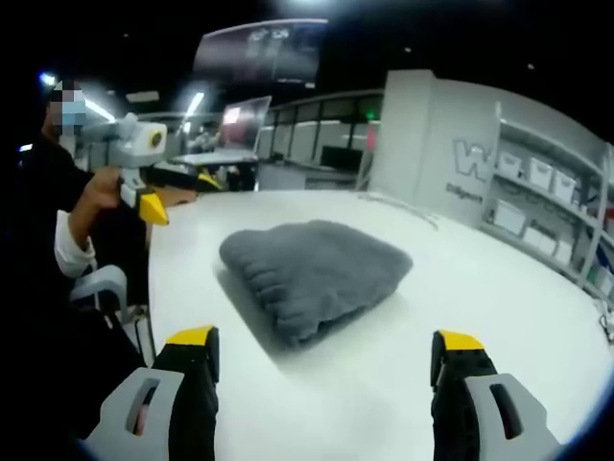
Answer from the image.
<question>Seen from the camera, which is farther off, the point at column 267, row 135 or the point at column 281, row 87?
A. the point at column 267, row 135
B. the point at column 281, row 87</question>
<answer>A</answer>
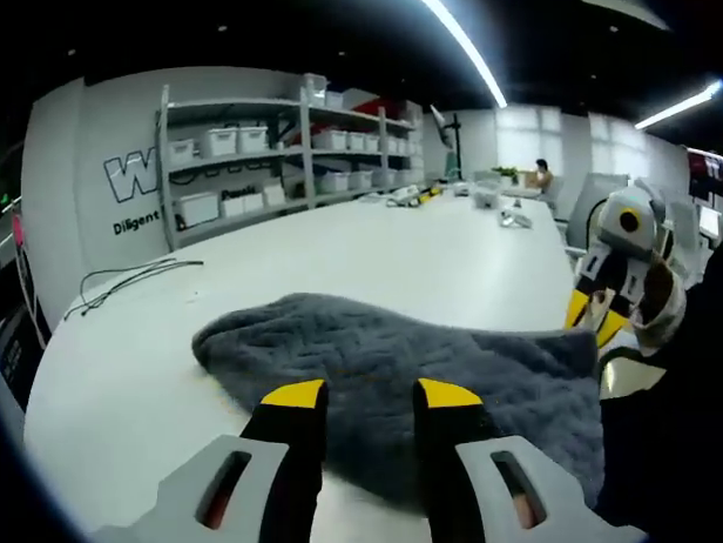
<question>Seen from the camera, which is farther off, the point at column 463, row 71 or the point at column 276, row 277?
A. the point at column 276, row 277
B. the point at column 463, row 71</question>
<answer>B</answer>
